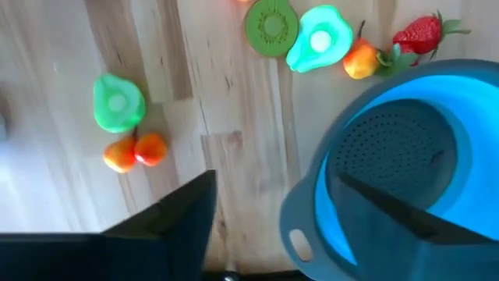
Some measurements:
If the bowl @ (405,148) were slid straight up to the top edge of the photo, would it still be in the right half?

Yes.

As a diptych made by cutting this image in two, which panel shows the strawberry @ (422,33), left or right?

Right.

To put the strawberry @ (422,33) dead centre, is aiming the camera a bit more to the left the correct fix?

No.

